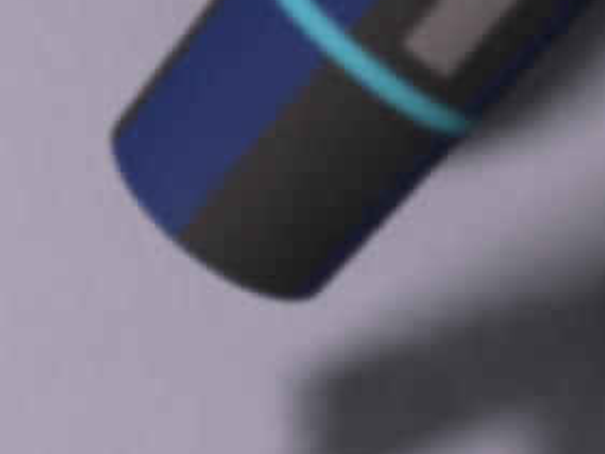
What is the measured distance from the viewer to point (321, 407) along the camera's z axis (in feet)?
0.366

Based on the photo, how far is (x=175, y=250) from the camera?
104 mm

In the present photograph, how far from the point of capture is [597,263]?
0.103 m

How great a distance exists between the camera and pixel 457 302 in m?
0.105

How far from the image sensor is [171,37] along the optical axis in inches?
3.70

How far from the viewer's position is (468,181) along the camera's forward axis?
99 mm

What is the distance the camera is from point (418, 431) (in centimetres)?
11.3

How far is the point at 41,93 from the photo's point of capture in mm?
97

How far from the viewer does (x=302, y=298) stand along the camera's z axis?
0.085 meters
